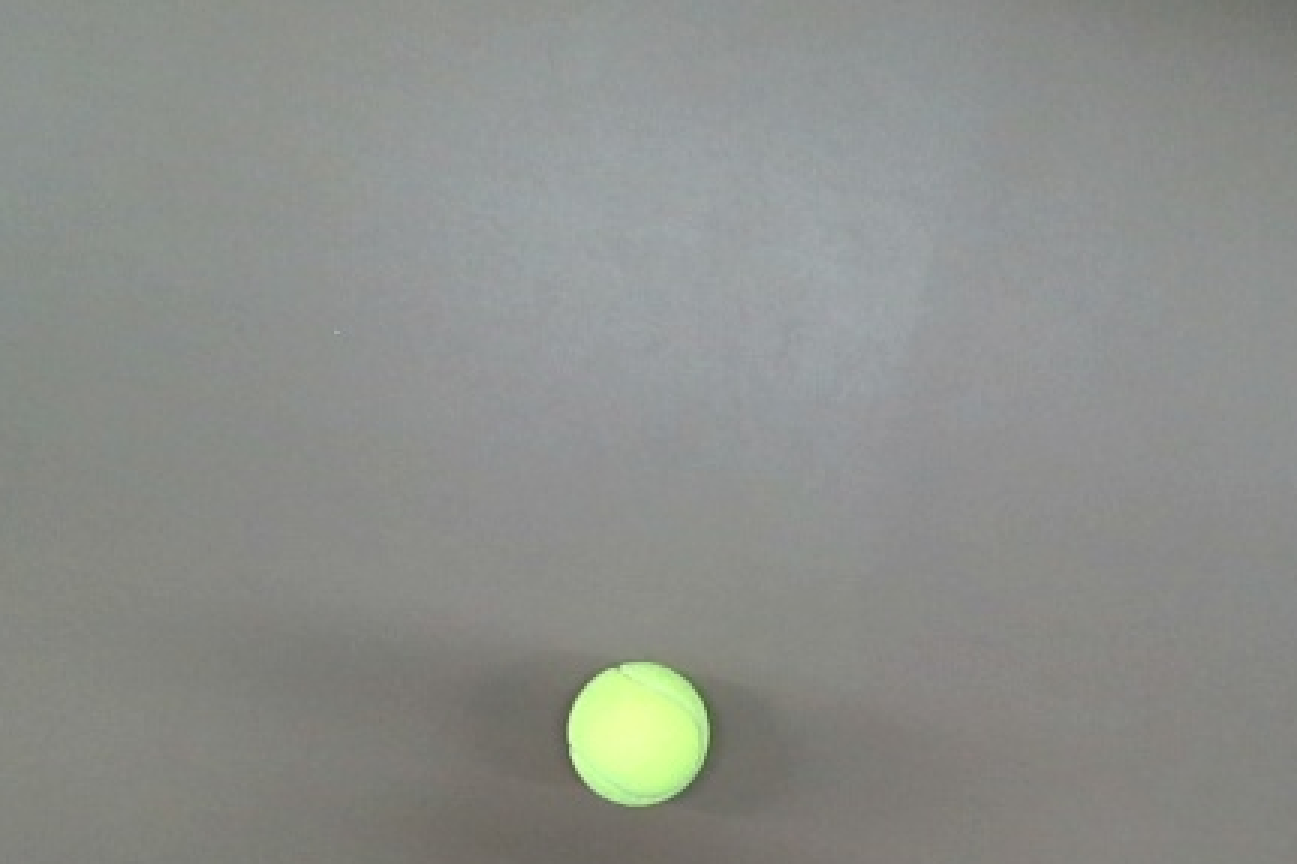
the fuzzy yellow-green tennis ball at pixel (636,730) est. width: 6.1 cm
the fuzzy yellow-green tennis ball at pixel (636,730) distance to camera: 49.7 cm
